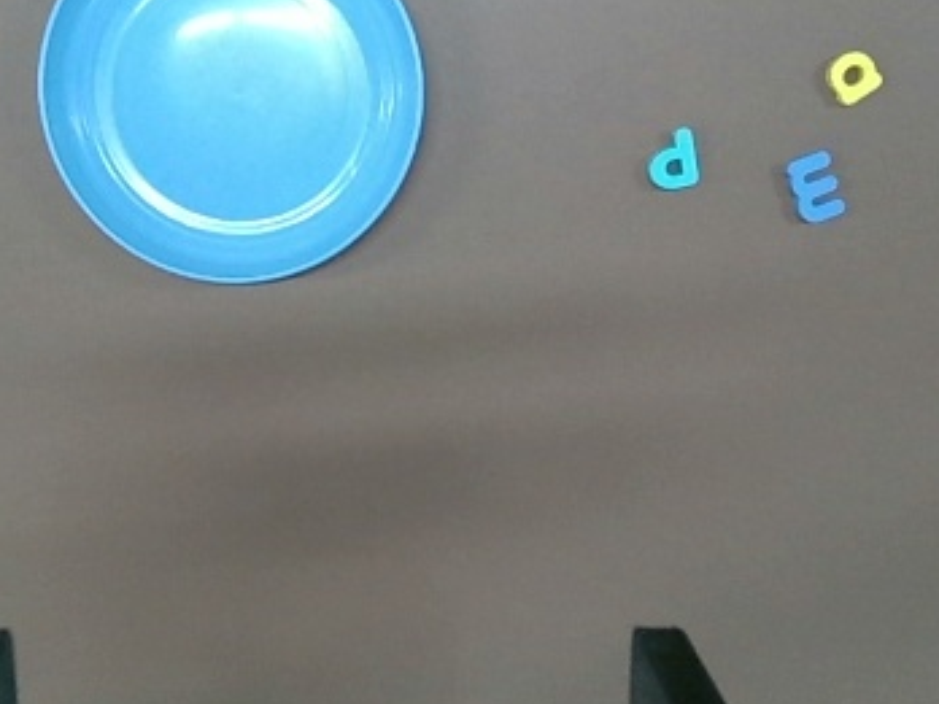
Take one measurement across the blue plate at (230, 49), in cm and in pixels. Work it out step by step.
Actual size ~ 19.8 cm
Opposite edges: (39, 89), (422, 89)
Size in pixels = 422 - 39 = 383 px
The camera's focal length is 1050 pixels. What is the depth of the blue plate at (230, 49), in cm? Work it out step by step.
Distance = focal length * actual size / size in pixels = 1050 * 19.8 / 383 = 54.3 cm
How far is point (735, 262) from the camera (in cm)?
57.6
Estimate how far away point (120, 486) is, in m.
0.59
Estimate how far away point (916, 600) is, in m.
0.61
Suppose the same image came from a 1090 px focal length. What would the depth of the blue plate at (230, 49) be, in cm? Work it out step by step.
Distance = focal length * actual size / size in pixels = 1090 * 19.8 / 383 = 56.3 cm
